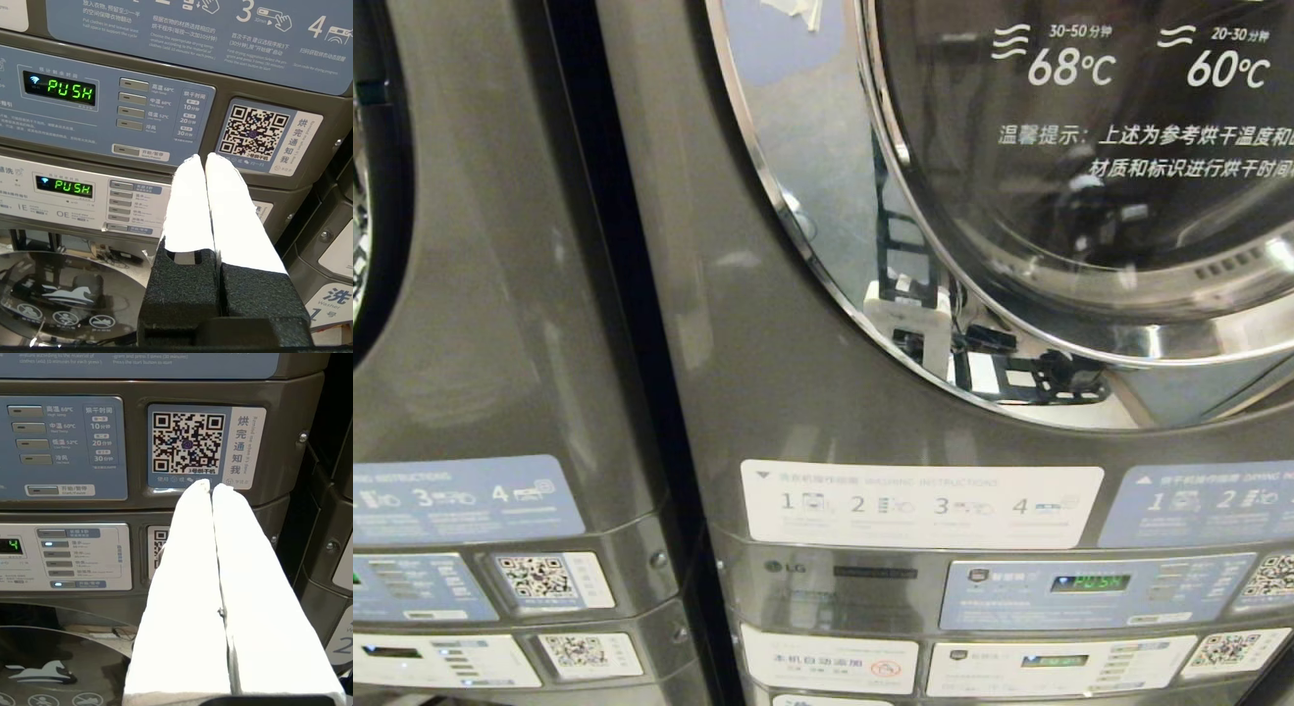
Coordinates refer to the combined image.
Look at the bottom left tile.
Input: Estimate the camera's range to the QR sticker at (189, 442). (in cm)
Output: 35.1 centimetres, roughly.
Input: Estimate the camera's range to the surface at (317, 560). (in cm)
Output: 48.7 centimetres, roughly.
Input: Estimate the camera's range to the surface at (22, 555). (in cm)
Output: 42.6 centimetres, roughly.
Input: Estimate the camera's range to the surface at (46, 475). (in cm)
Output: 36.0 centimetres, roughly.
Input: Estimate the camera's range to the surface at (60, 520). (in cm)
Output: 39.6 centimetres, roughly.
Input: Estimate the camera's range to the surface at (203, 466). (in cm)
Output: 37.0 centimetres, roughly.
